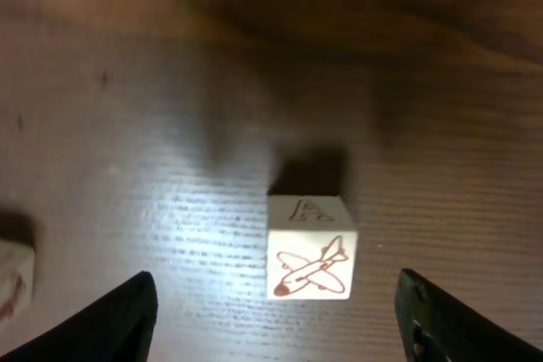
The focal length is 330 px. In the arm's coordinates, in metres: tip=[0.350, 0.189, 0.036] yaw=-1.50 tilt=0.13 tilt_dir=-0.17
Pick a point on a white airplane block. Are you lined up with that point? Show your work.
White airplane block: pixel (310, 255)
Spot straight below the gripper: (267, 265)
Gap right in the picture ≈ 0.014 m
Gap up in the picture ≈ 0.004 m
Picture right, in the arm's axes = (cos(yaw), sin(yaw)) = (cos(-1.50), sin(-1.50)) = (0.071, -0.997)
Picture up, in the arm's axes = (-sin(yaw), cos(yaw)) = (0.997, 0.071)
Move = gap right × picture right + gap up × picture up = 0.014 × (0.071, -0.997) + 0.004 × (0.997, 0.071) = (0.005, -0.014) m
New position = tip + move = (0.350, 0.189) + (0.005, -0.014) = (0.355, 0.175) m
Distance to move = √(0.005² + (-0.014)²) = 0.015 m
Lined up (within 0.02 m)? 0.015 < 0.02, so yes
